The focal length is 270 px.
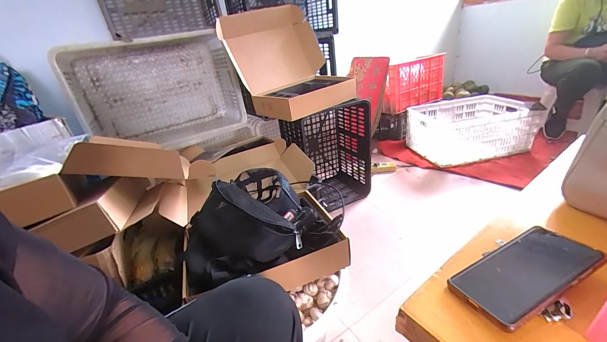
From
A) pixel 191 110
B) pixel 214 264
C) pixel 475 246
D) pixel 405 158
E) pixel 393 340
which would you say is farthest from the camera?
pixel 405 158

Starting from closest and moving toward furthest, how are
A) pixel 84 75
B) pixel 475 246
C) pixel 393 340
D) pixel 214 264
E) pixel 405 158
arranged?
pixel 475 246 < pixel 214 264 < pixel 393 340 < pixel 84 75 < pixel 405 158

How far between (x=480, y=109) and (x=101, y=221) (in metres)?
2.010

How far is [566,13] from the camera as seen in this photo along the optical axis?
1.408 metres

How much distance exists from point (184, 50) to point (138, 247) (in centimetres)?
79.8

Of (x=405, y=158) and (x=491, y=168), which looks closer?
(x=491, y=168)

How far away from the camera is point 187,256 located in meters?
0.608

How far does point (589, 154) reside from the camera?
1.266 ft

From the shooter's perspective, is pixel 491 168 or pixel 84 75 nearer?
pixel 84 75

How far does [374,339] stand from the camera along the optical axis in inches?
29.24

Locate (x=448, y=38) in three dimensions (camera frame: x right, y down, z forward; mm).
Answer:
(1136, -1042, 2126)

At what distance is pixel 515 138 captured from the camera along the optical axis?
144.8cm

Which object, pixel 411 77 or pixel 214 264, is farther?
pixel 411 77

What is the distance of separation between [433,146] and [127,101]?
5.086 ft

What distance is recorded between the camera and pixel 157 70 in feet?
3.631

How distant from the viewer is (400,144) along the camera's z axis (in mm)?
1697

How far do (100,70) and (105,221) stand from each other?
751 mm

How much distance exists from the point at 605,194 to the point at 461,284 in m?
0.277

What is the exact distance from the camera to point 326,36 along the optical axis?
132.2 centimetres

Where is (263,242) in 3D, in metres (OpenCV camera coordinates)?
(-0.083, 0.148, 0.564)

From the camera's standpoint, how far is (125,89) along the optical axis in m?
1.087

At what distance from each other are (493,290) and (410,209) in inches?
37.44

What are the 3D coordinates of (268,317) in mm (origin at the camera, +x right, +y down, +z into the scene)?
(-45, 191, 352)
